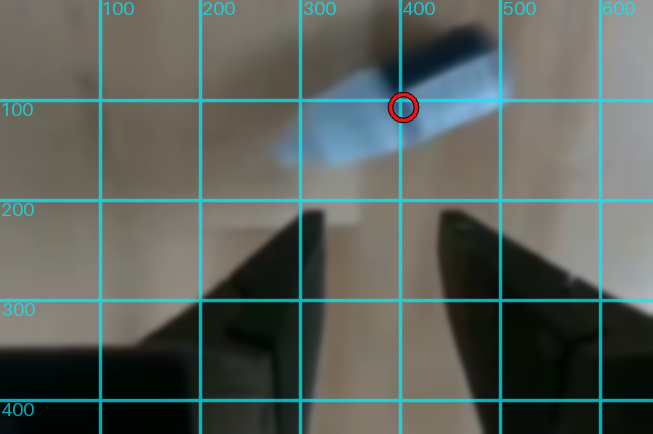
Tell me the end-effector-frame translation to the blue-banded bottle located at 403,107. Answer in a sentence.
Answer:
Seen from the gripper's frame, the fingertips reach the blue-banded bottle located at 403,107 by moving 2mm to the right, 25mm up and 2mm forward.
